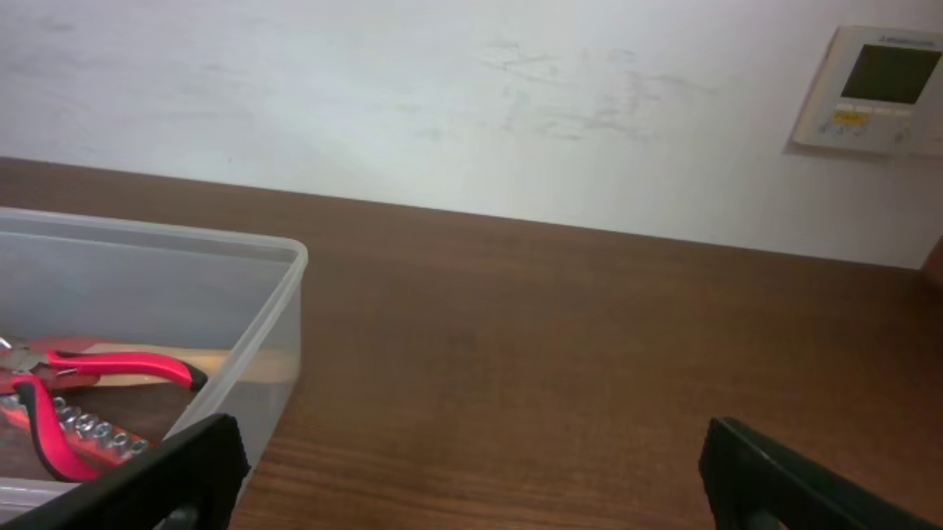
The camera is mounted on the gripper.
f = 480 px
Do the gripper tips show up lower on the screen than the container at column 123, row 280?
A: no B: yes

B: yes

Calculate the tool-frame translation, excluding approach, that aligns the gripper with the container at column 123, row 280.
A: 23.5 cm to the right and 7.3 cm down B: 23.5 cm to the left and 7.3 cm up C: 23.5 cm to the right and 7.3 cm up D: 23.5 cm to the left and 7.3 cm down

D: 23.5 cm to the left and 7.3 cm down

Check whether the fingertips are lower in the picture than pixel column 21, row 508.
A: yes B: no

B: no

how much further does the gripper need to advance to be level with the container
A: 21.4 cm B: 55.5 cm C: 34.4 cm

A: 21.4 cm

